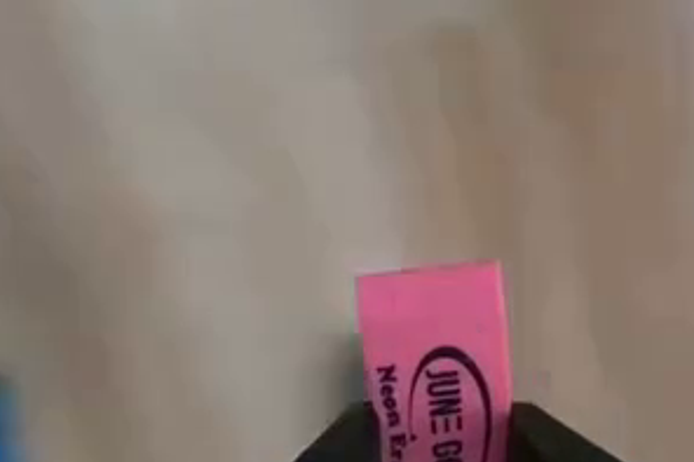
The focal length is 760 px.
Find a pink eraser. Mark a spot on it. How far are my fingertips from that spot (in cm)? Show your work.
Where the fingertips would meet: at (451, 435), depth ~ 10.9 cm
Pink eraser: at (432, 390), depth ~ 9.6 cm
Forward = object depth - fingertip depth = 9.6 - 10.9 = -1.3 cm
Right of the fingertips ~ -0.4 cm
Down from the fingertips ~ -0.8 cm
Straight-line distance = sqrt(forward**2 + right**2 + down**2) = sqrt((-1.3)**2 + (-0.4)**2 + (-0.8)**2) = 1.6 cm
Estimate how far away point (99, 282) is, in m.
0.156
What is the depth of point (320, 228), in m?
0.151
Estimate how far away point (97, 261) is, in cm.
15.4
